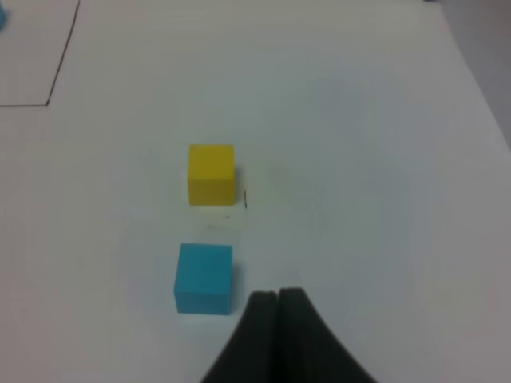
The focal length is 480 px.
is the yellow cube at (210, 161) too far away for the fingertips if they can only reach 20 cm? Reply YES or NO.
YES
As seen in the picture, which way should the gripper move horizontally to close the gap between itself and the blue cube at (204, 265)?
left
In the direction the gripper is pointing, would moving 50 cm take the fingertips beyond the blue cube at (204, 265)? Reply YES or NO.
YES
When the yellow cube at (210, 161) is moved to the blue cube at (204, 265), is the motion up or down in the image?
down
